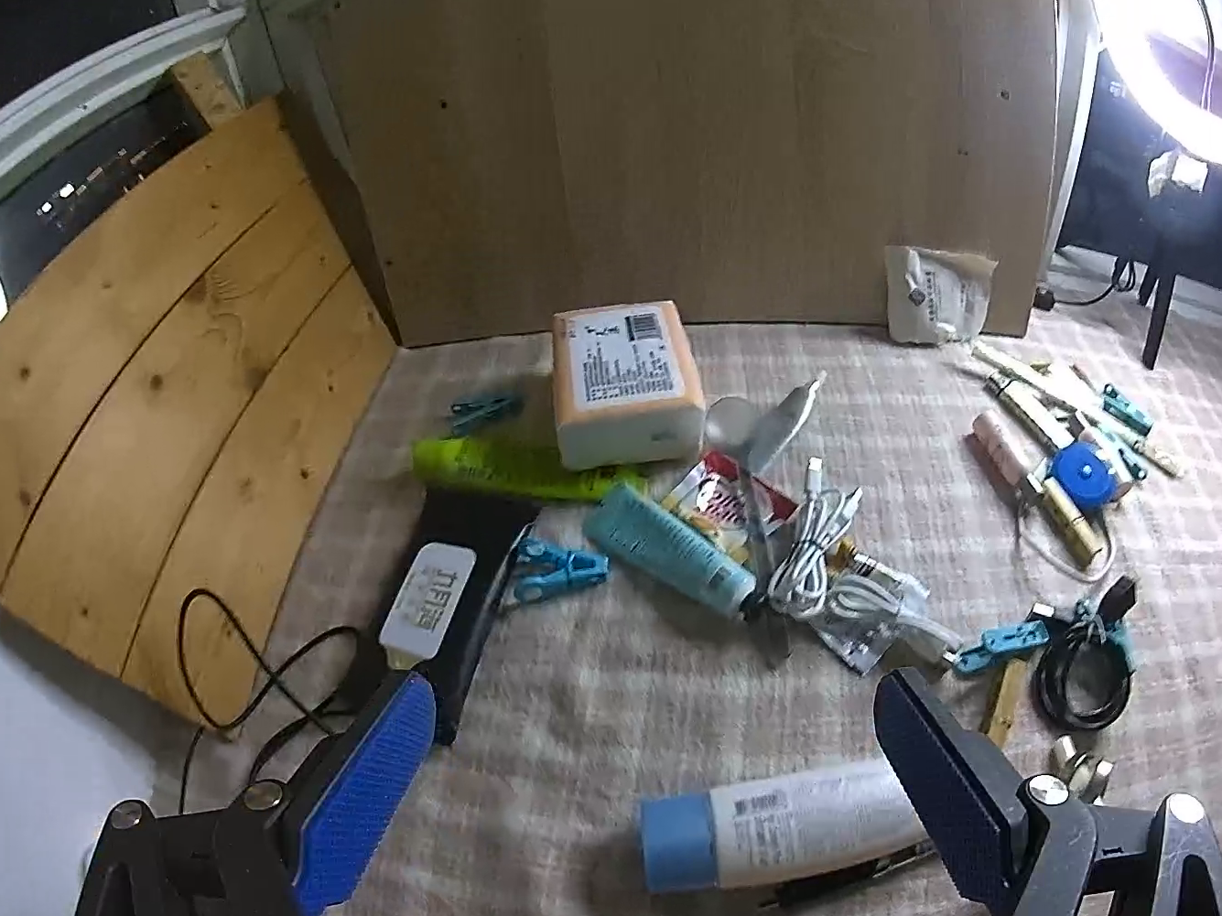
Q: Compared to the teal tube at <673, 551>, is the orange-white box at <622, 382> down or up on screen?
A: Up
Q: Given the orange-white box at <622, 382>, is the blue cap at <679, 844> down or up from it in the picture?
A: Down
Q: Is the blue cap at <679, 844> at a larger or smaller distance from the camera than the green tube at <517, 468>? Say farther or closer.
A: Closer
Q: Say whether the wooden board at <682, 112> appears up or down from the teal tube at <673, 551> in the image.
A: Up
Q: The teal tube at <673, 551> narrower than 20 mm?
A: Nope
